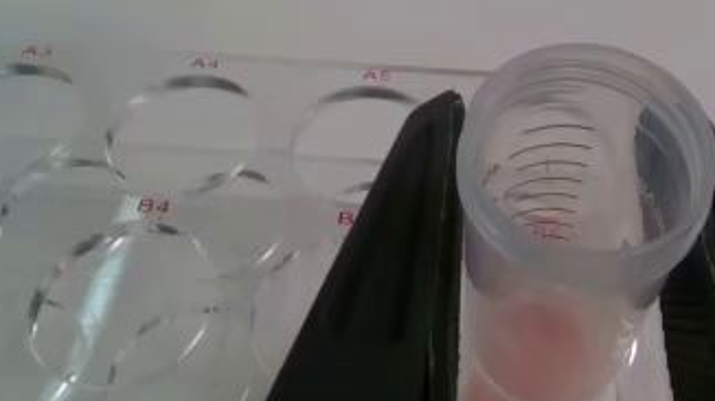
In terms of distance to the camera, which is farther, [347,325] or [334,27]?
[334,27]

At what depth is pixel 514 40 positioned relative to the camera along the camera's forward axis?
0.242 metres

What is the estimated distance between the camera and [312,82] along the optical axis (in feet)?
0.783

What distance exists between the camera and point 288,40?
0.820 feet

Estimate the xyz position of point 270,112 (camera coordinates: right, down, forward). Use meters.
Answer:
(-0.027, -0.028, 0.232)

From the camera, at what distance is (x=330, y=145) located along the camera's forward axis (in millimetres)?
223

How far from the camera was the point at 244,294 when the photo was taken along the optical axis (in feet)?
0.621

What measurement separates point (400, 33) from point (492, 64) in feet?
0.114

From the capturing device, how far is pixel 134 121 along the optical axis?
23.2 centimetres

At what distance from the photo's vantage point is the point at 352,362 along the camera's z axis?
0.077 metres

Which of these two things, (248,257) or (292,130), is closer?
(248,257)

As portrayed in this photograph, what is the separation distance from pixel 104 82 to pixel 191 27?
1.36 inches

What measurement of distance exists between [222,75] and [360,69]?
0.149ft

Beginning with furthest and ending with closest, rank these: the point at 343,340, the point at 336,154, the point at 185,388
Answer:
the point at 336,154
the point at 185,388
the point at 343,340

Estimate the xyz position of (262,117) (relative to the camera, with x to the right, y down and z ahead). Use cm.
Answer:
(-2.9, -2.7, 23.2)

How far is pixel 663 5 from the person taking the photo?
24.8 cm

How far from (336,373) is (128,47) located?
204 mm

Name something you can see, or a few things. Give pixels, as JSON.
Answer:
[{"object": "clear rack", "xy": [53, 191]}]
